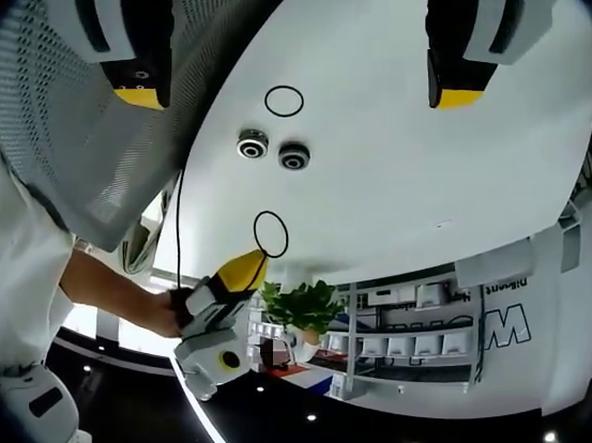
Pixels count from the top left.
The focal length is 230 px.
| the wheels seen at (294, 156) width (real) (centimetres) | 4 |
